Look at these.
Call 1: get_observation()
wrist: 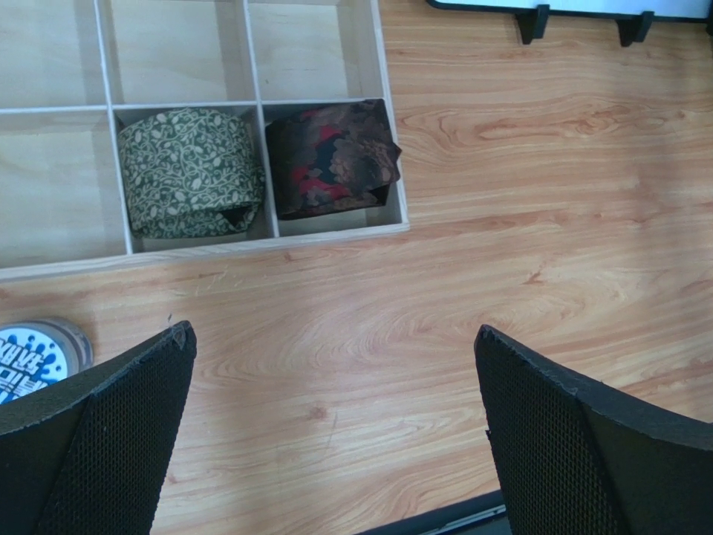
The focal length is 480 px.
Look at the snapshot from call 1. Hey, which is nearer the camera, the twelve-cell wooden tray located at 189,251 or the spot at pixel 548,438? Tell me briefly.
Pretty sure it's the spot at pixel 548,438.
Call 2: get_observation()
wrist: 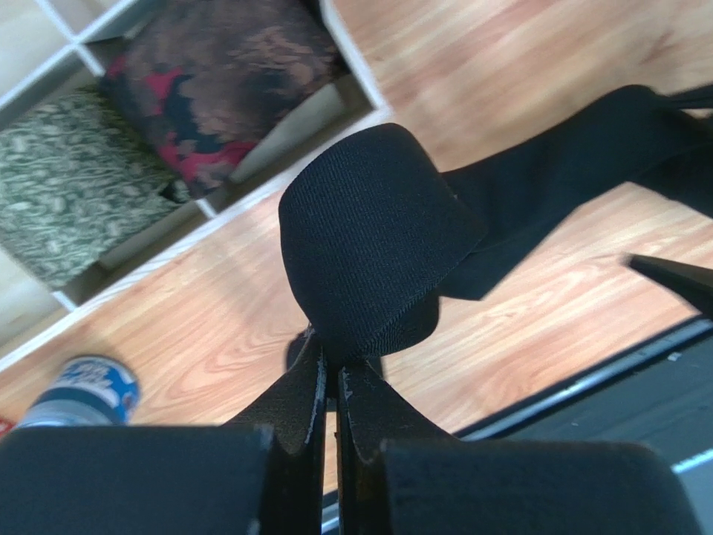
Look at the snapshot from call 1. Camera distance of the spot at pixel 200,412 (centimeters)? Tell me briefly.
The spot at pixel 200,412 sits about 39.7 cm away.
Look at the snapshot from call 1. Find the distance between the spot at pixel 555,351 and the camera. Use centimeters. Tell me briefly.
Somewhere near 51.7 cm.
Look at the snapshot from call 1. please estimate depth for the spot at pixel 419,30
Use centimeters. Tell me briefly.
About 48.2 cm.
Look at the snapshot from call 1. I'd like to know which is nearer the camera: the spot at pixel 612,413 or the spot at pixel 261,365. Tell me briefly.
The spot at pixel 612,413 is in front.
